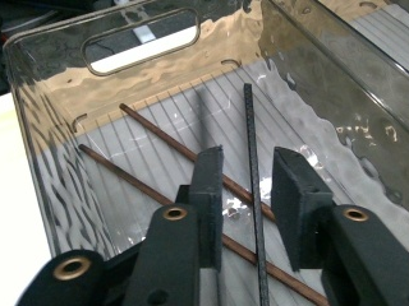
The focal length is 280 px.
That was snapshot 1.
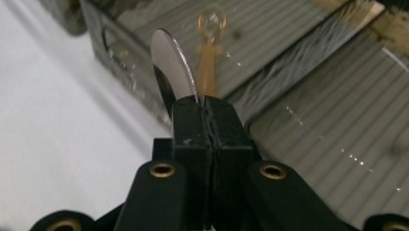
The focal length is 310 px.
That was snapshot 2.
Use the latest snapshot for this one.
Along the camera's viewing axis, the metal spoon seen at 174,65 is 12.0 centimeters out.
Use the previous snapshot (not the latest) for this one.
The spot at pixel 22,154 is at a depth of 21.4 centimeters.
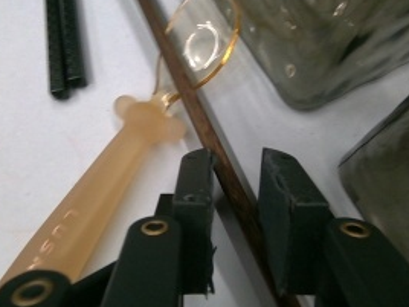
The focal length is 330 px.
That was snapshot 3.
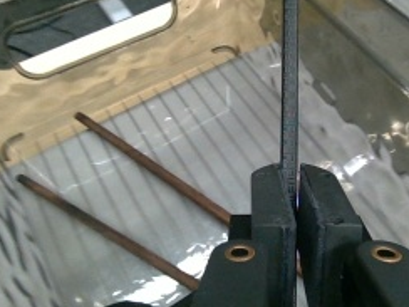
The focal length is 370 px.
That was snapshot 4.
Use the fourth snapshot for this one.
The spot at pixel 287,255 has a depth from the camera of 7.6 centimeters.
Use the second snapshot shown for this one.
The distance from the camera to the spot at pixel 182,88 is 11.2 centimeters.
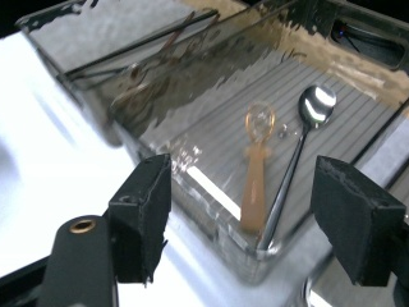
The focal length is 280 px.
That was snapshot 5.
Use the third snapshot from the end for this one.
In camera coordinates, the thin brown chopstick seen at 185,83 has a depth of 12.5 centimeters.
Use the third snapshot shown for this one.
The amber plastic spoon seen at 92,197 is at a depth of 10.2 centimeters.
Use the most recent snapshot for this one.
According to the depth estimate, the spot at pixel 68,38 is 33.4 centimeters from the camera.
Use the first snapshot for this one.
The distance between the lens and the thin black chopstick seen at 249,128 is 20.9 centimeters.
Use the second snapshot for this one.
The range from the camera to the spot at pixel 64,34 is 30.1 centimeters.
